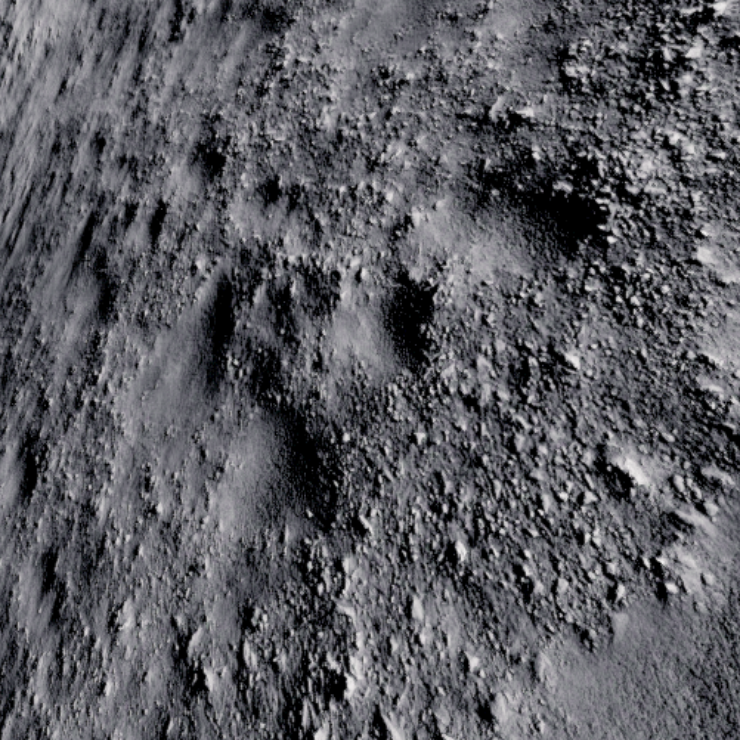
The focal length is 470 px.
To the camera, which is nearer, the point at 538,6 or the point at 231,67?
the point at 538,6

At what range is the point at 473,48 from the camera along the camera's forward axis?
359 centimetres

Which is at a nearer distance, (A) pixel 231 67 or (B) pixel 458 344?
(B) pixel 458 344

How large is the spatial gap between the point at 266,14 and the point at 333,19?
1.64 metres

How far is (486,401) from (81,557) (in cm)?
380

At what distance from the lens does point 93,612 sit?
12.3 ft

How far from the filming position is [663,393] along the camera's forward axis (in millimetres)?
2180

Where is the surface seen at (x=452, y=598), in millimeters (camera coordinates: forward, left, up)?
(2360, -383, -1087)

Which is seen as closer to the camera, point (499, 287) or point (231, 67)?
point (499, 287)

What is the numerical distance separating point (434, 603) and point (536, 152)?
104 inches

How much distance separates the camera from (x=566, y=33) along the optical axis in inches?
124

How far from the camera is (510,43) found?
3396mm

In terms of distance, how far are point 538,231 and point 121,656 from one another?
404 centimetres

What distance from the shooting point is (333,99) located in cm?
439

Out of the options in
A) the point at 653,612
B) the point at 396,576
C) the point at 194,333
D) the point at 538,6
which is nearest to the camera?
the point at 653,612

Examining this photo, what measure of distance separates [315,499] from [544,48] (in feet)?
11.1

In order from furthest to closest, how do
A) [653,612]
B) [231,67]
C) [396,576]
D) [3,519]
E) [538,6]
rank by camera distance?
[231,67]
[3,519]
[538,6]
[396,576]
[653,612]

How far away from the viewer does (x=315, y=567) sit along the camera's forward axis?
9.23 feet

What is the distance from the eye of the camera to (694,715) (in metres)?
1.81

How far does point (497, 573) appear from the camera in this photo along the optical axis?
7.53 feet

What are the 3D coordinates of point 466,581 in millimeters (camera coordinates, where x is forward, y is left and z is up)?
(2356, -446, -1000)

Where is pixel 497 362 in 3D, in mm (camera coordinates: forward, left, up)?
(2637, -681, 48)

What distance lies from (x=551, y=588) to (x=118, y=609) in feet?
10.5
